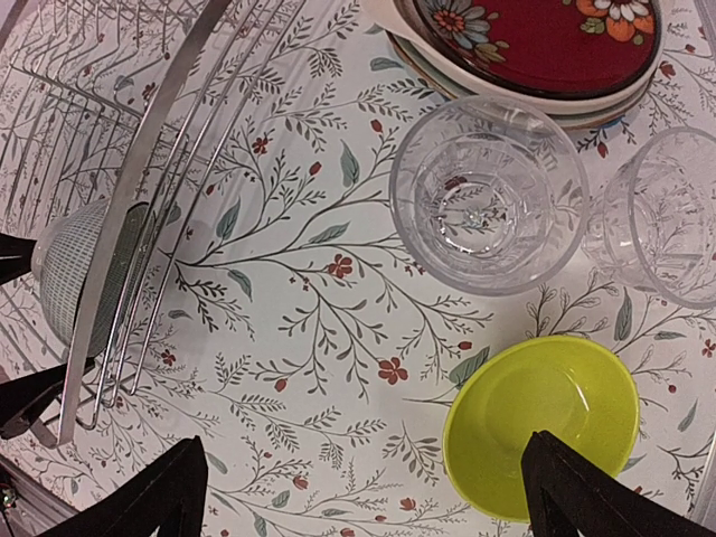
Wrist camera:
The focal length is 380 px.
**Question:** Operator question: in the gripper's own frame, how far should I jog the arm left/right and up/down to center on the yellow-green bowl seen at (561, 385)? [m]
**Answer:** 0.125 m to the right, 0.068 m down

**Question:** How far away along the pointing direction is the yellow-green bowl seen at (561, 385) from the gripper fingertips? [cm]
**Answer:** 9.3 cm

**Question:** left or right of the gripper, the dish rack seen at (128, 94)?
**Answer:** left

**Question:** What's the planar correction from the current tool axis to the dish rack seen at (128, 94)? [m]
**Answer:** 0.221 m to the left, 0.111 m up

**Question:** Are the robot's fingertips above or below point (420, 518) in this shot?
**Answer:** above

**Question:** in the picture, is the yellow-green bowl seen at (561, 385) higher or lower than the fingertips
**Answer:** higher

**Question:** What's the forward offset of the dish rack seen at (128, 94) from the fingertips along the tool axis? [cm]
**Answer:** 27.3 cm

